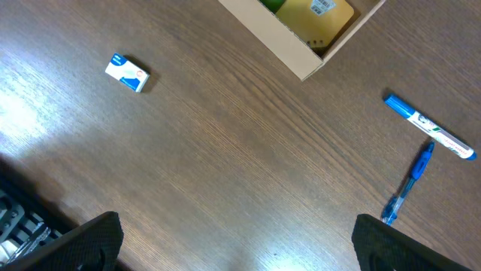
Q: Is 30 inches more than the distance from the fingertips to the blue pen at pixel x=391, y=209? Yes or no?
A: yes
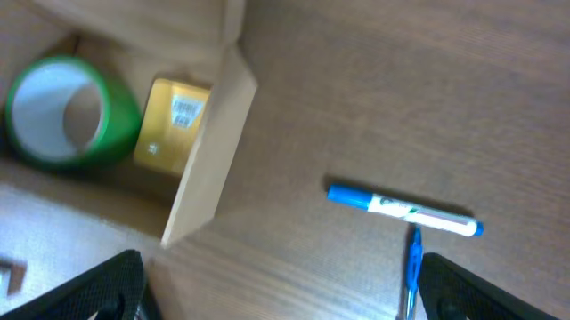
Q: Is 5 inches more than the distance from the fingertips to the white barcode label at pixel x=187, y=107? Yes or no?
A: no
